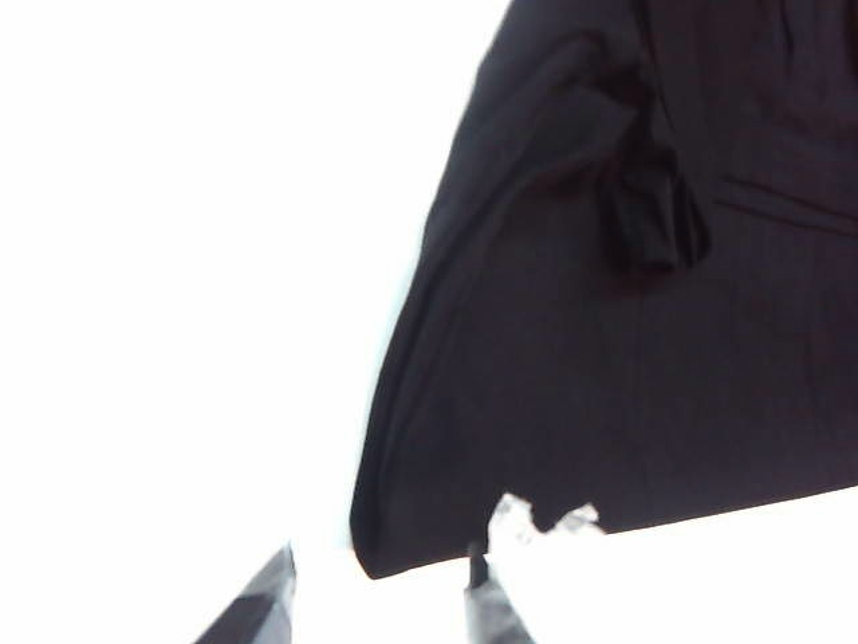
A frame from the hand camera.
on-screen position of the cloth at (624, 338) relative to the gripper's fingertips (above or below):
above
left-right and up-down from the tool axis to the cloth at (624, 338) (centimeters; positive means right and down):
8.2, 4.6
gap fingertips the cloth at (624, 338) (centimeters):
17.7
